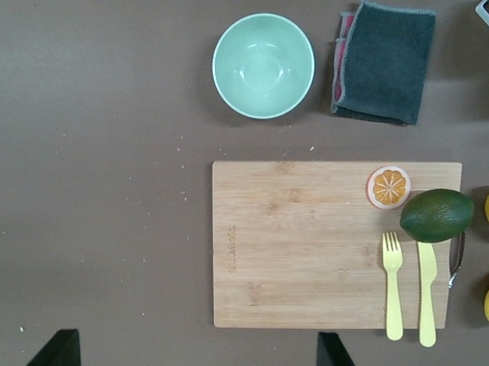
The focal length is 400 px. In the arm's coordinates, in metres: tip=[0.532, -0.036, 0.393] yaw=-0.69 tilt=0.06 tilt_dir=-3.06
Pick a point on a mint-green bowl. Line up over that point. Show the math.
Mint-green bowl: at (264, 56)
Spot straight below the gripper: (229, 196)
Offset right in the picture ≈ 0.046 m
Offset up in the picture ≈ 0.179 m
Picture right, in the arm's axes = (cos(yaw), sin(yaw)) = (cos(-0.69), sin(-0.69)) = (0.771, -0.637)
Picture up, in the arm's axes = (-sin(yaw), cos(yaw)) = (0.637, 0.771)
Move = offset right × picture right + offset up × picture up = 0.046 × (0.771, -0.637) + 0.179 × (0.637, 0.771) = (0.149, 0.109) m
Target = tip + move = (0.532, -0.036) + (0.149, 0.109) = (0.681, 0.073) m
Distance to move = √(0.149² + 0.109²) = 0.185 m
Already lined up (within 0.02 m)? 0.185 ≥ 0.02, so no
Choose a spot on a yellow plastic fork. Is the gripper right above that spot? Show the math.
Yellow plastic fork: at (394, 258)
Spot straight below the gripper: (229, 196)
Offset right in the picture ≈ 0.220 m
Offset up in the picture ≈ -0.084 m
Picture right, in the arm's axes = (cos(yaw), sin(yaw)) = (cos(-0.69), sin(-0.69)) = (0.771, -0.637)
Picture up, in the arm's axes = (-sin(yaw), cos(yaw)) = (0.637, 0.771)
Move = offset right × picture right + offset up × picture up = 0.220 × (0.771, -0.637) + (-0.084) × (0.637, 0.771) = (0.116, -0.205) m
Target = tip + move = (0.532, -0.036) + (0.116, -0.205) = (0.648, -0.241) m
Distance to move = √(0.116² + (-0.205)²) = 0.236 m
Lined up (within 0.02 m)? 0.236 ≥ 0.02, so no
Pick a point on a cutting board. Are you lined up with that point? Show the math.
Cutting board: at (299, 229)
Spot straight below the gripper: (229, 196)
Offset right in the picture ≈ 0.094 m
Offset up in the picture ≈ -0.047 m
Picture right, in the arm's axes = (cos(yaw), sin(yaw)) = (cos(-0.69), sin(-0.69)) = (0.771, -0.637)
Picture up, in the arm's axes = (-sin(yaw), cos(yaw)) = (0.637, 0.771)
Move = offset right × picture right + offset up × picture up = 0.094 × (0.771, -0.637) + (-0.047) × (0.637, 0.771) = (0.043, -0.096) m
Target = tip + move = (0.532, -0.036) + (0.043, -0.096) = (0.575, -0.132) m
Distance to move = √(0.043² + (-0.096)²) = 0.105 m
Lined up (within 0.02 m)? 0.105 ≥ 0.02, so no
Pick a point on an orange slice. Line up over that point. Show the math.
Orange slice: at (388, 184)
Spot straight below the gripper: (229, 196)
Offset right in the picture ≈ 0.210 m
Offset up in the picture ≈ 0.016 m
Picture right, in the arm's axes = (cos(yaw), sin(yaw)) = (cos(-0.69), sin(-0.69)) = (0.771, -0.637)
Picture up, in the arm's axes = (-sin(yaw), cos(yaw)) = (0.637, 0.771)
Move = offset right × picture right + offset up × picture up = 0.210 × (0.771, -0.637) + 0.016 × (0.637, 0.771) = (0.172, -0.121) m
Target = tip + move = (0.532, -0.036) + (0.172, -0.121) = (0.704, -0.157) m
Distance to move = √(0.172² + (-0.121)²) = 0.210 m
Already lined up (within 0.02 m)? 0.210 ≥ 0.02, so no
